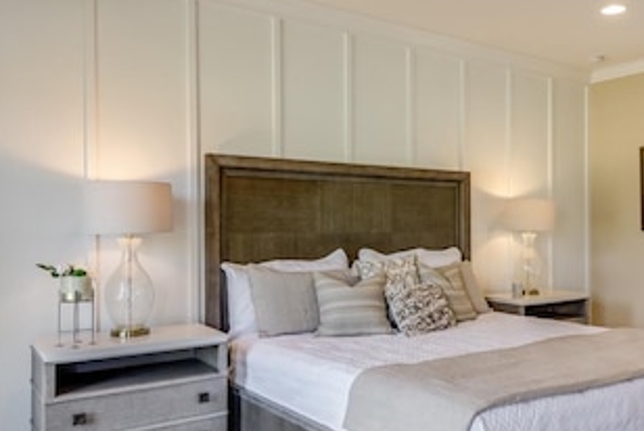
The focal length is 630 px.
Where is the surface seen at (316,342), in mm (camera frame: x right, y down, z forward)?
(-9, 659, 3280)

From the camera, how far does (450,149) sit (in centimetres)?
487

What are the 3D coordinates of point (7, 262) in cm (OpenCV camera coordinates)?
(-152, 23, 332)

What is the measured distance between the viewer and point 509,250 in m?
5.14

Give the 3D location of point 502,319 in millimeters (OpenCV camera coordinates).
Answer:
(1189, 674, 3949)

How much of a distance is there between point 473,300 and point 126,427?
7.56ft

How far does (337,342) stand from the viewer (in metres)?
3.28

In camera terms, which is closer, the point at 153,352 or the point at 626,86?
the point at 153,352

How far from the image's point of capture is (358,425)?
2.41m

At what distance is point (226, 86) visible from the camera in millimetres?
3933

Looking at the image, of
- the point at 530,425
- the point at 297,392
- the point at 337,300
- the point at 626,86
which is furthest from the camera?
the point at 626,86

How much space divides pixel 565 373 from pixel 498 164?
2.98 m

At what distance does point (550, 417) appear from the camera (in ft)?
6.91

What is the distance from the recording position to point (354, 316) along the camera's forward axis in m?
3.48

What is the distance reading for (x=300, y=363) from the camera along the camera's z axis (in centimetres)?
295

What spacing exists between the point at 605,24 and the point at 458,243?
1.94 meters

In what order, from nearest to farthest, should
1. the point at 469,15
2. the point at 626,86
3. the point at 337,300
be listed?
1. the point at 337,300
2. the point at 469,15
3. the point at 626,86

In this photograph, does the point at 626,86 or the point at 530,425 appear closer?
the point at 530,425

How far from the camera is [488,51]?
5012mm

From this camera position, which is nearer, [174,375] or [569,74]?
[174,375]

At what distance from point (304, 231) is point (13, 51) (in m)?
1.85

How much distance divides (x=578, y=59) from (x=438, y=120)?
61.5 inches

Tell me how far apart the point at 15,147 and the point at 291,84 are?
5.35 ft
